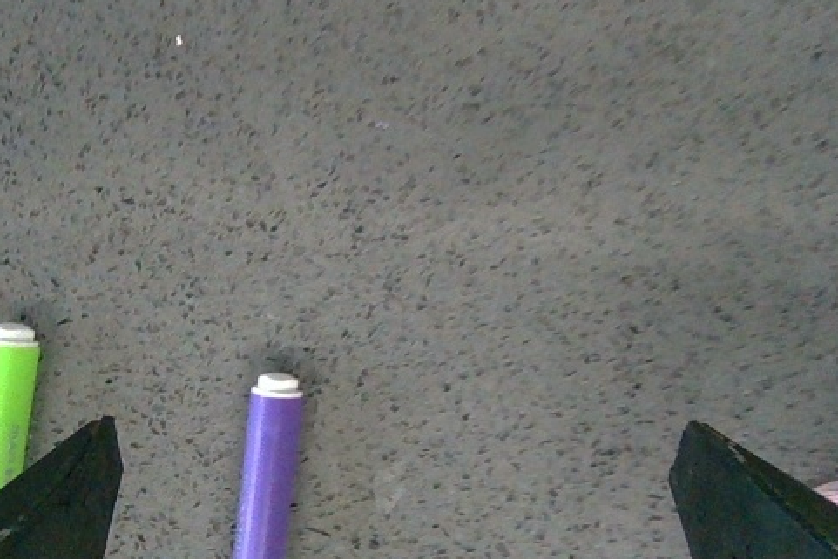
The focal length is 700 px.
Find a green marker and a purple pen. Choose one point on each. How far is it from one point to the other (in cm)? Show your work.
Green marker: pixel (11, 352), depth ≈ 20.4 cm
Purple pen: pixel (276, 397), depth ≈ 19.9 cm
Difference across the image ≈ 8.0 cm
Depth difference = 20.4 - 19.9 = 0.5 cm
Straight-line distance = √(difference across the image² + depth difference²) = √(8.0² + 0.5²) = 8.0 cm
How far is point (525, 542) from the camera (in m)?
0.21
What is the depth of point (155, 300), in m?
0.21
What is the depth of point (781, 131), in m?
0.21
